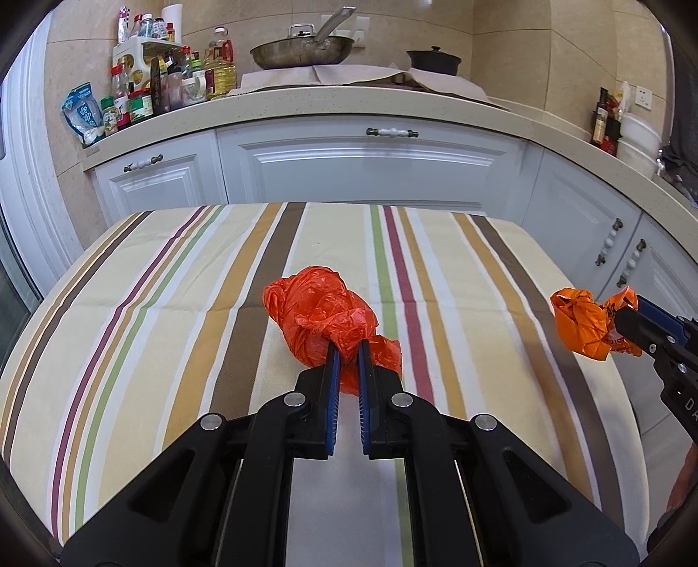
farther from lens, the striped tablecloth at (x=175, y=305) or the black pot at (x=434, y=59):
black pot
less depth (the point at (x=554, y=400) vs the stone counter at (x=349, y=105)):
point at (x=554, y=400)
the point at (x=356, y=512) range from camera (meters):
0.113
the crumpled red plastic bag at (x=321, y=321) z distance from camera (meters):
0.118
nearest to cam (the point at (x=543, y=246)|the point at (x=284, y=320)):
point at (x=284, y=320)
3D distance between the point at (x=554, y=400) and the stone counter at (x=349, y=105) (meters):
0.585
